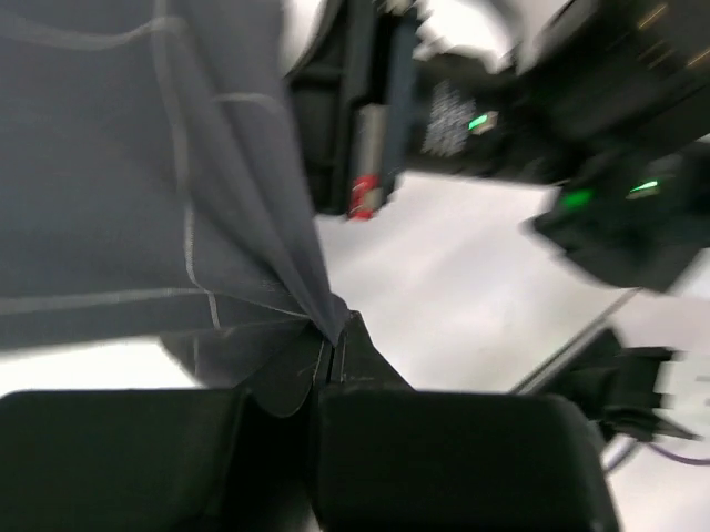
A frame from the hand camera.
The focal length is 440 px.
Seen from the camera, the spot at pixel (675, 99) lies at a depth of 16.0 cm.
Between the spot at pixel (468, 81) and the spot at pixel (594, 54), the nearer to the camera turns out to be the spot at pixel (594, 54).
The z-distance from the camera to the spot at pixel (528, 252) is 56.2 cm.
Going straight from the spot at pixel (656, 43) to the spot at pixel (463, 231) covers 39.5 cm.
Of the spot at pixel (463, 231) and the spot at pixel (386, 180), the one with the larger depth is the spot at pixel (463, 231).
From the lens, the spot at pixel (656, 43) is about 14.3 cm away.
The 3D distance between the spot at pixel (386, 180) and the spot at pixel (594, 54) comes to 9.1 cm.
